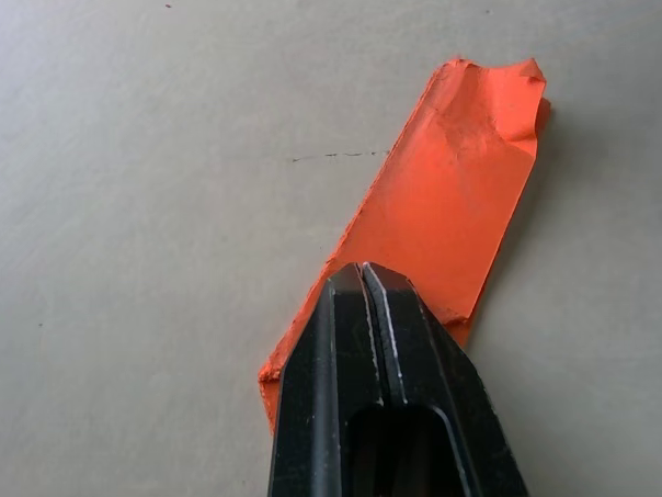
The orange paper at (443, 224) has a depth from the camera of 11.2cm.
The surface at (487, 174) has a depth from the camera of 11.6cm.
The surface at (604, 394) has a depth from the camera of 9.4cm.
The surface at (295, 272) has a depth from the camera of 11.1cm.
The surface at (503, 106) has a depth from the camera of 12.3cm.
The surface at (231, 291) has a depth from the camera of 10.9cm.
